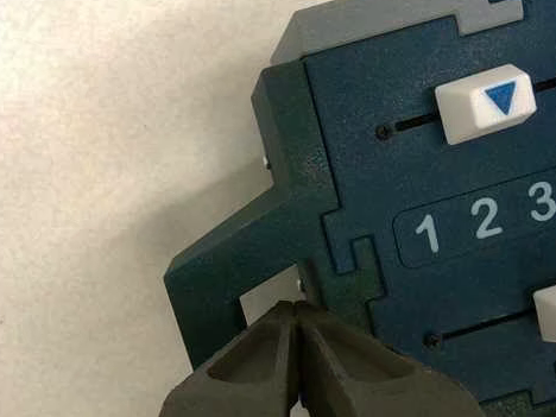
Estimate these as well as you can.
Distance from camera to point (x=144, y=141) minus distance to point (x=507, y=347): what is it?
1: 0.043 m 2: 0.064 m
2

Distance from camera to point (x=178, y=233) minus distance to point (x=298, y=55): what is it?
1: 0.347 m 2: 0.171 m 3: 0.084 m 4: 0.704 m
3

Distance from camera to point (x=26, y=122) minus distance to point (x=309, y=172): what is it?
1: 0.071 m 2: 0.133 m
1

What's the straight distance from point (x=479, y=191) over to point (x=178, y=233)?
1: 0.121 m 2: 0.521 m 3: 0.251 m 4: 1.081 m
1

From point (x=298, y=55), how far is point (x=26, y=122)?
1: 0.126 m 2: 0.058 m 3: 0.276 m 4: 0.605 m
1

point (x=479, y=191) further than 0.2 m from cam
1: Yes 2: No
2

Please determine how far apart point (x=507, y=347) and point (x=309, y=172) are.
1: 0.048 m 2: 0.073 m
2

